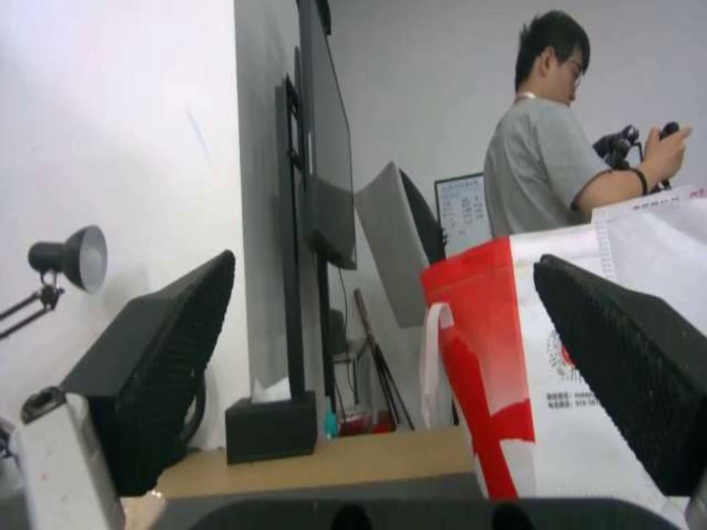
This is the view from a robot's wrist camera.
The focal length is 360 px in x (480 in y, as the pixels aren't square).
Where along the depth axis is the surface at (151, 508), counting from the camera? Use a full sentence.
The surface at (151, 508) lies at roughly 45cm from the camera.
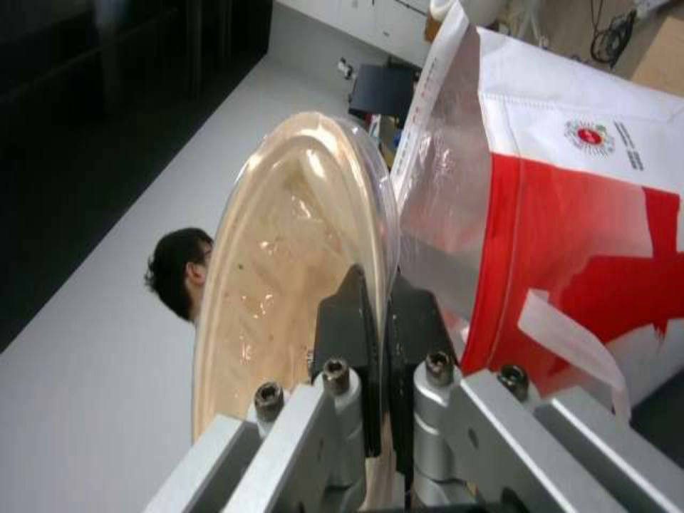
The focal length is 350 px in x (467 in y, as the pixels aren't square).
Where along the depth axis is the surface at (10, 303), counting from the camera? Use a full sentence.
The surface at (10, 303) lies at roughly 272cm from the camera.
